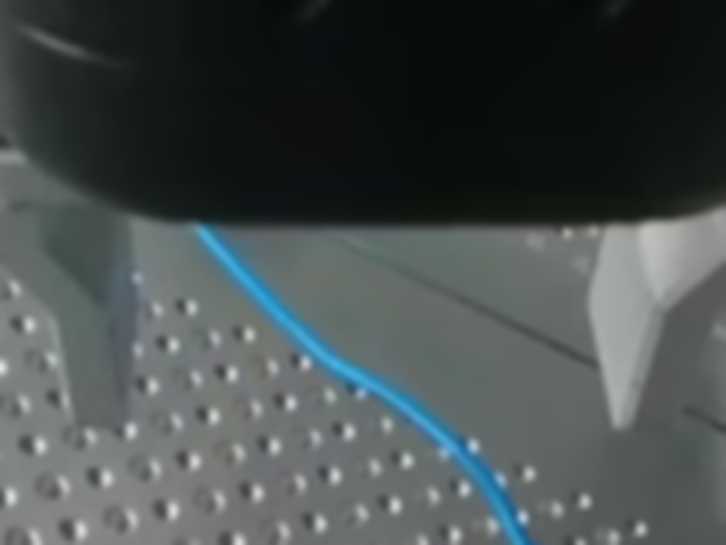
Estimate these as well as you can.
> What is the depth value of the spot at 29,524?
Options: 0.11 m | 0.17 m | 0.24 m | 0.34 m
0.34 m
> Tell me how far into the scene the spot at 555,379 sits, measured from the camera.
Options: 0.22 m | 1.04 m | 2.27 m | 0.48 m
0.48 m
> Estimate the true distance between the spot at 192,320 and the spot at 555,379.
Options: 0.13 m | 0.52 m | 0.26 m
0.13 m
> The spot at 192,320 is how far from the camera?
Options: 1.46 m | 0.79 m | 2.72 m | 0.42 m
0.42 m
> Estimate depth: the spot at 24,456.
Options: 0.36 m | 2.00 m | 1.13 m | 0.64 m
0.36 m
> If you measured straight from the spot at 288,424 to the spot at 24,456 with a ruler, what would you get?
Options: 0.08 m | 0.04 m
0.08 m
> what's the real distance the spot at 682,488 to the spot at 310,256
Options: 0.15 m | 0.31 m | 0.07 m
0.15 m
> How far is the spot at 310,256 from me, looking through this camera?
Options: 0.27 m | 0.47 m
0.47 m
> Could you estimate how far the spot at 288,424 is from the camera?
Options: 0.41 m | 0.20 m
0.41 m
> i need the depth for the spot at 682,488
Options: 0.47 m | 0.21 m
0.47 m
